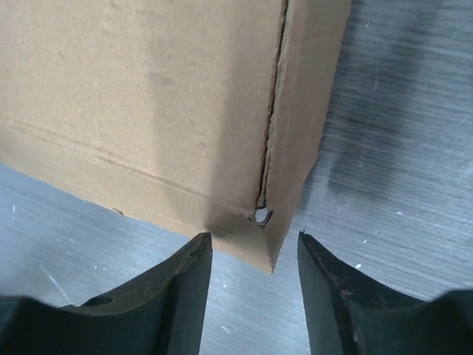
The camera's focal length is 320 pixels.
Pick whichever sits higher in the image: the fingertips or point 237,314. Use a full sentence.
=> The fingertips are higher in the image.
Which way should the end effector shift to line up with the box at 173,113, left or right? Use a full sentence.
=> Horizontally, the box at 173,113 is offset from the gripper to the left.
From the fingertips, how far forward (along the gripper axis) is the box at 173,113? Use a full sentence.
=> Along the gripper's pointing direction, the box at 173,113 lies ahead of the fingertips by 0.012 metres.
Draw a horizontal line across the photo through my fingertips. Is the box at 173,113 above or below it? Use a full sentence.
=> In the photo, the box at 173,113 is above the fingertips.
